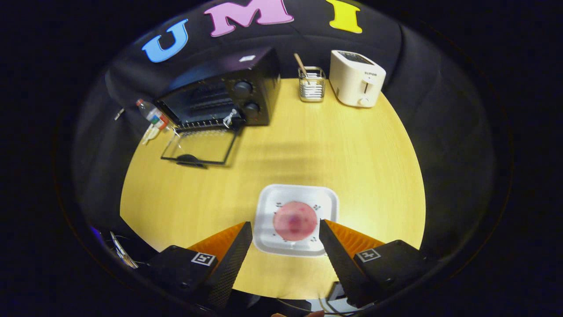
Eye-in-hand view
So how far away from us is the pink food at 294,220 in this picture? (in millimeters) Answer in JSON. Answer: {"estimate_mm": 256}
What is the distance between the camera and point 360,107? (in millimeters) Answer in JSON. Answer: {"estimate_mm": 372}
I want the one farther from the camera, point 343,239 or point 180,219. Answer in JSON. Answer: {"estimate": "point 180,219"}
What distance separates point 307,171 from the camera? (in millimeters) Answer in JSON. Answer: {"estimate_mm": 303}
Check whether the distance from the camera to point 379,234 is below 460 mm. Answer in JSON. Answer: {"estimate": true}
